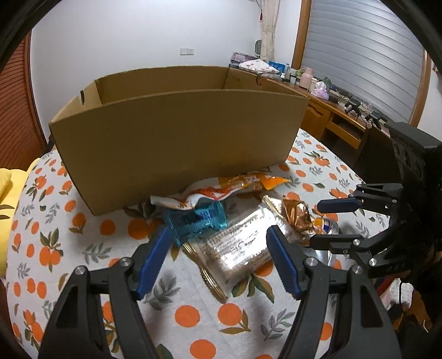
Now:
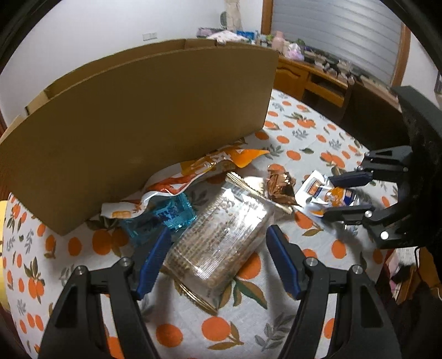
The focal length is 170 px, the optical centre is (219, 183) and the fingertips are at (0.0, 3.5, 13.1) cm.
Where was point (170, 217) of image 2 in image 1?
[209, 217]
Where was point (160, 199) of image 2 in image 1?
[204, 201]
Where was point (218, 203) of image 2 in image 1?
[249, 215]
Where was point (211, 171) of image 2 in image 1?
[244, 189]
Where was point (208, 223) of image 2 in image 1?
[241, 228]
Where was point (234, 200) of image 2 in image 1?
[262, 212]
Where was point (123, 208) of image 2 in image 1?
[169, 202]
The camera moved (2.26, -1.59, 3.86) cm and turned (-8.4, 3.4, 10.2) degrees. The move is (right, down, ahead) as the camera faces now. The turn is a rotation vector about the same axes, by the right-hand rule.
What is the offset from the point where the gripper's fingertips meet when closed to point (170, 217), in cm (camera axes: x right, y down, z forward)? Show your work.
Match in image 1: (209, 217)
Lens distortion: small
Corrected for the turn = (209, 217) rotated by (8.4, -3.4, -10.2) degrees = (203, 194)
Shift in x = 203 - 170 = 33 px
Pixels from centre = 203 - 219 = -16 px
Depth = (focal length * move right - pixels from centre * move ahead) / shift = (170 * 2.26 - (-16) * 3.86) / 33 = (384.2 - (-61.76)) / 33 = 445.96 / 33 = 13.5 cm
Right of the camera: about -4.1 cm
Down from the camera: about 2.8 cm
From the fingertips = (right, down, depth) - fingertips = (-4.1, 2.8, 13.5) - (0.0, 3.5, 13.1) = (-4.1, -0.7, 0.4) cm
Would closing now pinch that exact spot? maybe
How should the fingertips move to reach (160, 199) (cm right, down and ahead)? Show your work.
Match in image 1: (204, 201)
Lens distortion: small
Corrected for the turn = (204, 201) rotated by (8.4, -3.4, -10.2) degrees = (195, 179)
Shift in x = 195 - 160 = 35 px
Pixels from centre = 195 - 219 = -24 px
Depth = (focal length * move right - pixels from centre * move ahead) / shift = (170 * 2.26 - (-24) * 3.86) / 35 = (384.2 - (-92.64)) / 35 = 476.84 / 35 = 13.6 cm
Right of the camera: about -4.9 cm
Down from the camera: about 1.3 cm
From the fingertips = (right, down, depth) - fingertips = (-4.9, 1.3, 13.6) - (0.0, 3.5, 13.1) = (-4.9, -2.2, 0.5) cm
Would closing now pinch that exact spot? no
